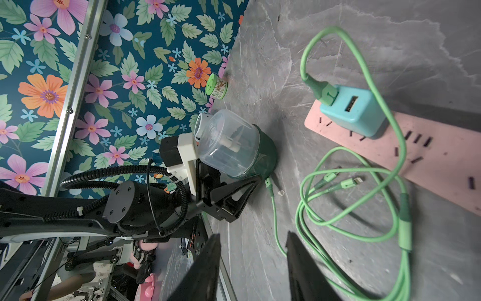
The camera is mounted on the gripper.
<question>Determine how far the end effector tips are from the green plug seen at (324, 91). (Unit: centimeters) No need to be exact.</question>
<answer>12 centimetres</answer>
<question>Sideways and up-down adjustment to point the claw at the teal adapter seen at (354, 111), in centimeters? No need to be exact.</question>
<answer>8 centimetres to the right; 5 centimetres up</answer>
<question>Does the end effector have to travel left to line up with the pink power strip seen at (443, 161)?</question>
<answer>no</answer>
